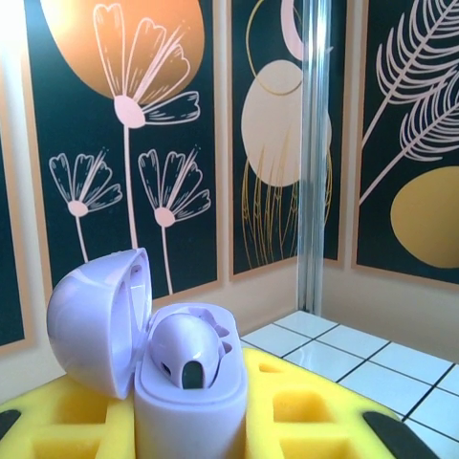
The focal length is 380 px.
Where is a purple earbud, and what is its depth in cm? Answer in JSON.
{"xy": [185, 346], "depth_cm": 6.5}
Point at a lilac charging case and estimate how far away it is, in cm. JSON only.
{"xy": [101, 324], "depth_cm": 6.1}
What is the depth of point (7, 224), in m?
0.467
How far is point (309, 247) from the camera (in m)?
0.854
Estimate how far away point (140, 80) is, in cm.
55.6
